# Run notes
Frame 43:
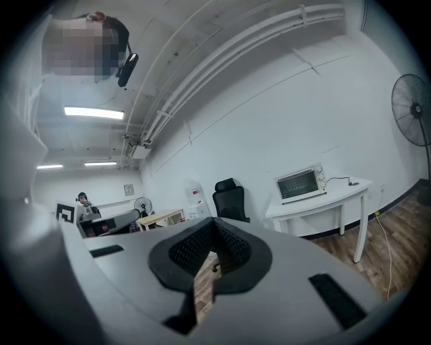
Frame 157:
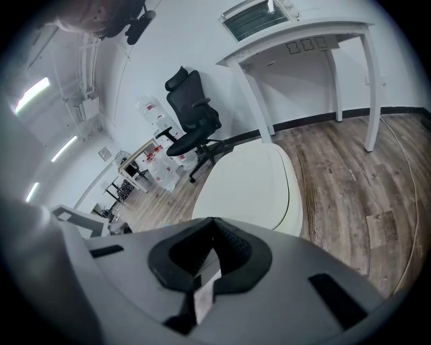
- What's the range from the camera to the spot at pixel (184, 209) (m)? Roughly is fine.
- about 0.9 metres
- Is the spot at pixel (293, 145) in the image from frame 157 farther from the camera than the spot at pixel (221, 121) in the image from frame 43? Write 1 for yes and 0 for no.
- 0
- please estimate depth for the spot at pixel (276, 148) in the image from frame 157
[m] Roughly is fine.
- about 0.2 metres
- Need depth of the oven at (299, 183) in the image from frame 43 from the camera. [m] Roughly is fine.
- about 0.7 metres
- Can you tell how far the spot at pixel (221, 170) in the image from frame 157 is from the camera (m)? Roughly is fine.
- about 0.3 metres
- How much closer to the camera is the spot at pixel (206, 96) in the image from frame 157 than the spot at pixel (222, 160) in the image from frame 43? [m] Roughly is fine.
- 0.6 metres
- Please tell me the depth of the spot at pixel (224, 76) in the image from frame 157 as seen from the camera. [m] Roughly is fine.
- about 0.8 metres
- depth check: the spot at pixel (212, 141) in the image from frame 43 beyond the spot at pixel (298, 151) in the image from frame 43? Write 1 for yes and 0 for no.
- 1
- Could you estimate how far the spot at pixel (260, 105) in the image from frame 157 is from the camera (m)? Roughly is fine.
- about 0.8 metres
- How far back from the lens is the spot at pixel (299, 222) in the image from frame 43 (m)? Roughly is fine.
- about 1.0 metres
